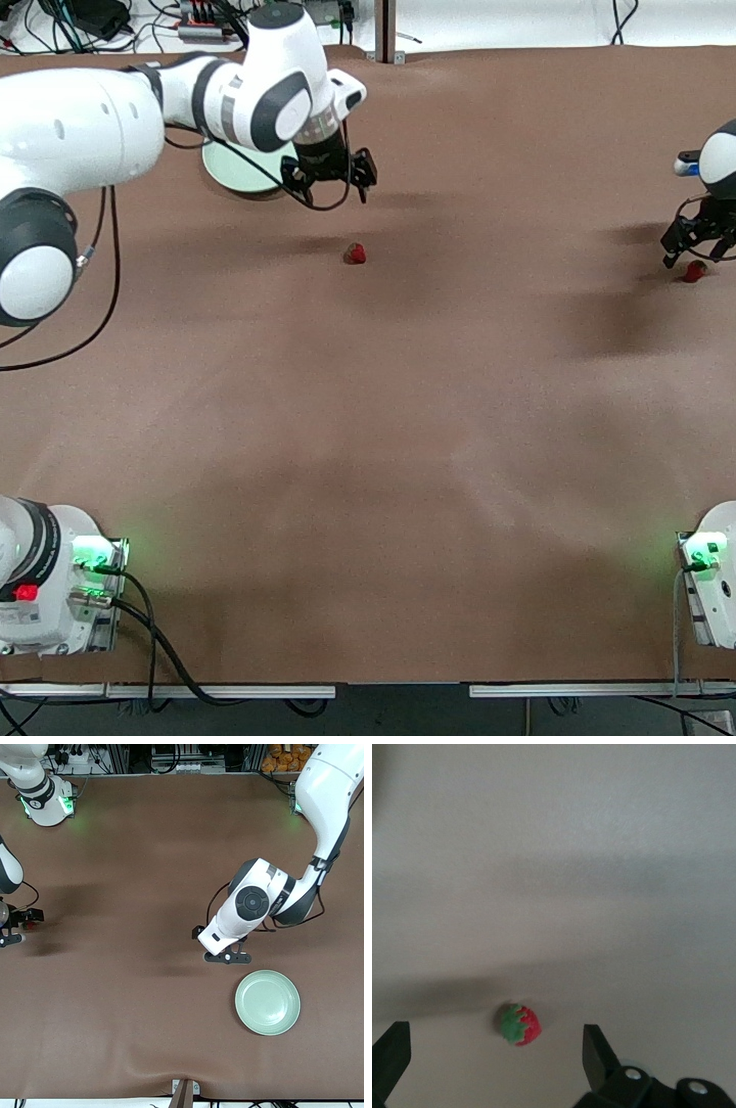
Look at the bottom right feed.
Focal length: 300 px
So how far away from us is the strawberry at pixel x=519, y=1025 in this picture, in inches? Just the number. 9.2
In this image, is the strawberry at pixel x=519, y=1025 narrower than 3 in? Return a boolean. true
